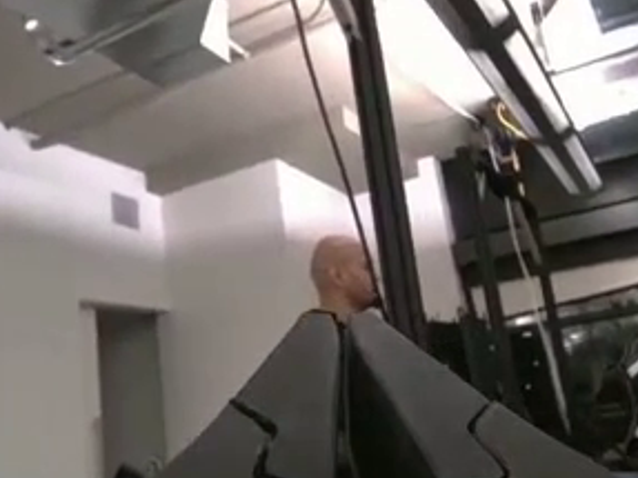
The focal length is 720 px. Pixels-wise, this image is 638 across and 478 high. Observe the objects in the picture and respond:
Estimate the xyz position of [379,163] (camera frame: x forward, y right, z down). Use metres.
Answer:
(0.898, 0.073, -0.094)

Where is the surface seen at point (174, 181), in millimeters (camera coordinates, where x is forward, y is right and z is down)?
(4885, -986, -394)

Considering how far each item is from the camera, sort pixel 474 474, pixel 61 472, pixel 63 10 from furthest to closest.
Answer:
1. pixel 61 472
2. pixel 63 10
3. pixel 474 474

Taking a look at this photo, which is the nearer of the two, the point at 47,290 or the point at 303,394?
the point at 303,394

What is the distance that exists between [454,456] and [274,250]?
4373mm

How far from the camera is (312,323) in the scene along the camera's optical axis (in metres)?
0.10

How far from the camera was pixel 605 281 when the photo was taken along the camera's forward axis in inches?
177.98

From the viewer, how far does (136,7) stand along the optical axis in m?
2.58

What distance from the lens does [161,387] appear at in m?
4.70

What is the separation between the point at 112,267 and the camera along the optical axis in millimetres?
4551

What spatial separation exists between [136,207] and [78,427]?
1508 mm

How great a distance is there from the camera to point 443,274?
457.4 centimetres

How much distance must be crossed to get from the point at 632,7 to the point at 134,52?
201.4 centimetres

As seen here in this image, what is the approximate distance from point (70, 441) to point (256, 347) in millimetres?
1182

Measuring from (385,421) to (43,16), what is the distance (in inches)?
110.64

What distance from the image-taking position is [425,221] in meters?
4.66

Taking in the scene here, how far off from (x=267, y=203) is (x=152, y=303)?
1.04 m

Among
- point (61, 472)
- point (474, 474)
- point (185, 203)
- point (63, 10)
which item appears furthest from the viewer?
point (185, 203)

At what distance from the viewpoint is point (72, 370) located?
163.28 inches

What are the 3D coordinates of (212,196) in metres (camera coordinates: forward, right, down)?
(4.769, -0.710, -0.281)

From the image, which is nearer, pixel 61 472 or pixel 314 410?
pixel 314 410

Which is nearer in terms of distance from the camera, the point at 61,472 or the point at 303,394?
the point at 303,394

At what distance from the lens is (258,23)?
11.381 feet
